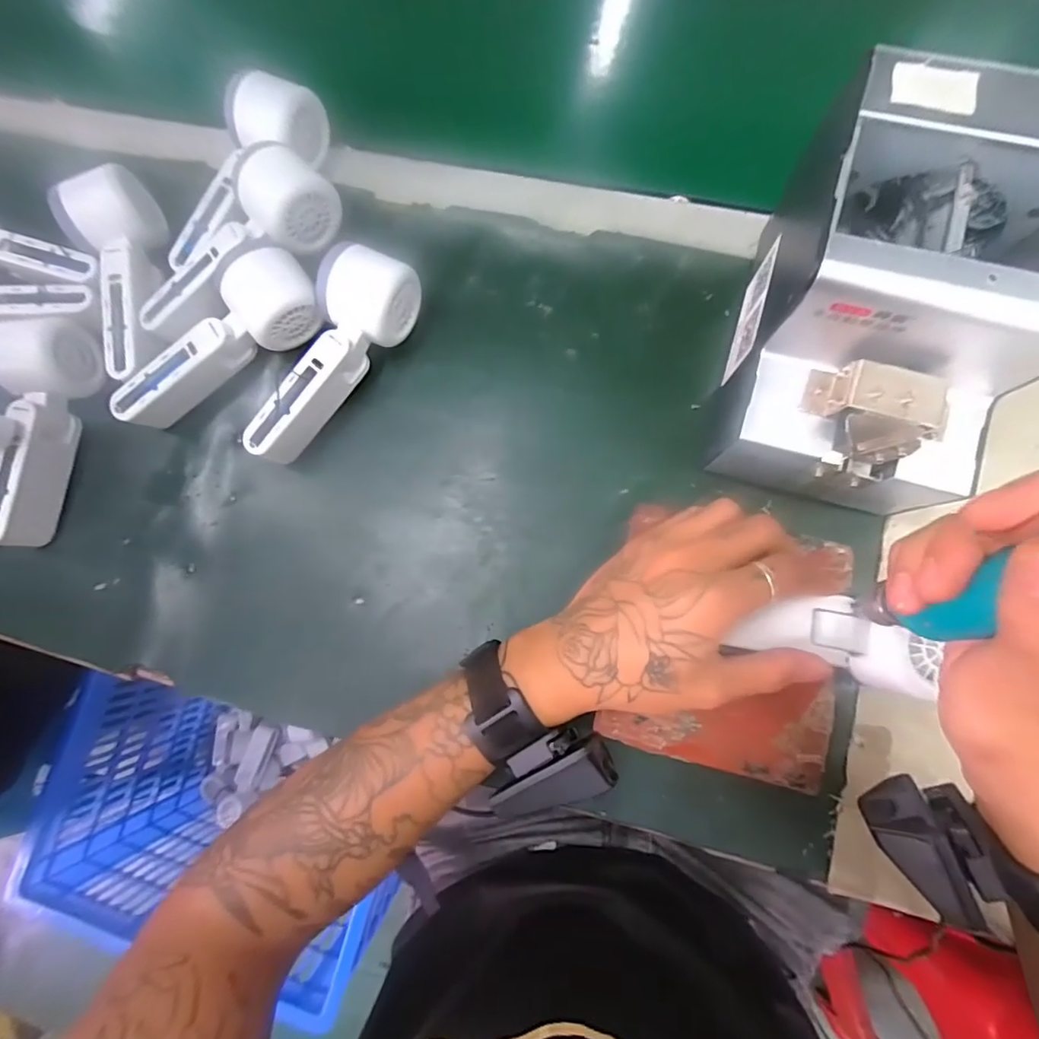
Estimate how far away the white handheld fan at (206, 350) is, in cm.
37.7
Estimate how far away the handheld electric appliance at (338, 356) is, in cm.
37.4
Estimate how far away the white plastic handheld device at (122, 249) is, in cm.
39.4
